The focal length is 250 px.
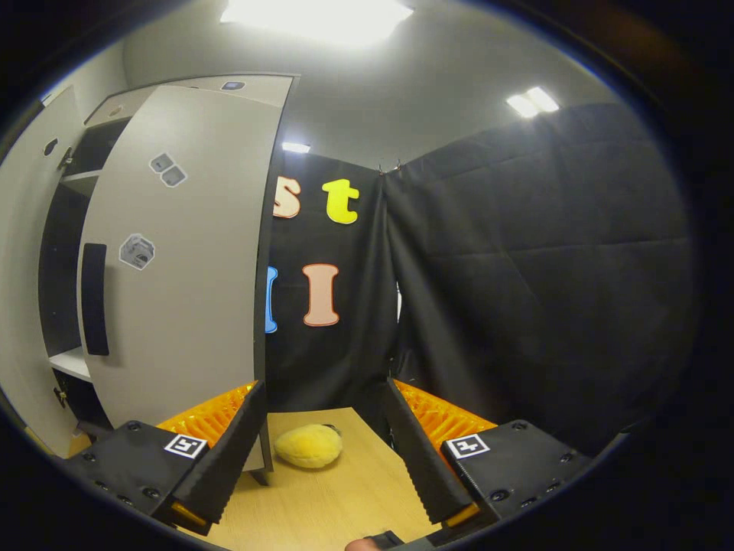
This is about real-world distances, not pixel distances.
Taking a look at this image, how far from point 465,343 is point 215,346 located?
0.822 meters

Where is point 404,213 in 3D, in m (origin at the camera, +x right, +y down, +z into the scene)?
(0.193, -0.346, 1.178)

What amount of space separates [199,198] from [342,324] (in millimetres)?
961

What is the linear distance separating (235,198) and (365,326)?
972mm

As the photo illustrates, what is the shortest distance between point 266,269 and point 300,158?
108.1 cm

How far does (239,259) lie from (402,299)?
92.6cm

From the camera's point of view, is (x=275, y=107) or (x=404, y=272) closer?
(x=275, y=107)

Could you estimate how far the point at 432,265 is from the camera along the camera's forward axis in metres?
0.995

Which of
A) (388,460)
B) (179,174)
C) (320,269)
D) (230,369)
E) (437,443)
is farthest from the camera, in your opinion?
(320,269)

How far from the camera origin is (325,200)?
115.9cm

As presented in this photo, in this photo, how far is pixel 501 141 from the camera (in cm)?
73.1

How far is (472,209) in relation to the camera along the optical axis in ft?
2.785

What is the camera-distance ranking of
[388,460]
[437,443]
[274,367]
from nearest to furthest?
[437,443], [388,460], [274,367]

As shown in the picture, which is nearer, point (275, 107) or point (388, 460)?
point (275, 107)

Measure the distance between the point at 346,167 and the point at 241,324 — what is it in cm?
124.4

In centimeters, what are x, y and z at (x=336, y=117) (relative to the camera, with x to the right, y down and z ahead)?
(-12.2, -100.1, 108.7)

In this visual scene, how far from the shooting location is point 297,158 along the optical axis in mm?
1113

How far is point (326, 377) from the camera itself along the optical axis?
1.044 meters

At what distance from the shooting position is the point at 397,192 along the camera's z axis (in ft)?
4.079

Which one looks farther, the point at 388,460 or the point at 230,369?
the point at 388,460

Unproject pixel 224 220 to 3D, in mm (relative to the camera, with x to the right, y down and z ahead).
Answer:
(-181, -84, 269)

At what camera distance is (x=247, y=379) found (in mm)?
286

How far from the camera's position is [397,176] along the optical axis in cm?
125.7
